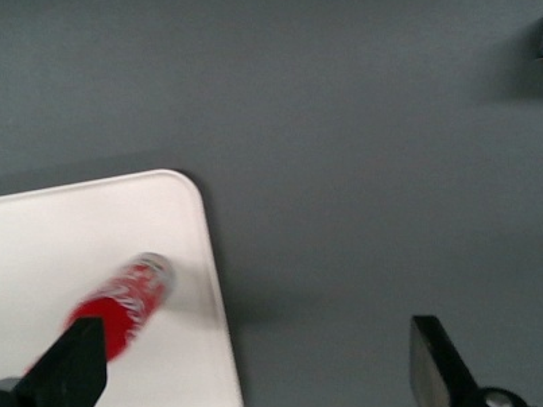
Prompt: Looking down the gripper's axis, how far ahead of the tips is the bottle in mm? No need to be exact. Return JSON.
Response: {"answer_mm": 264}

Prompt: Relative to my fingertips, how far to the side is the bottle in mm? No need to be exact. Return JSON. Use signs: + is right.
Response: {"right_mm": -113}

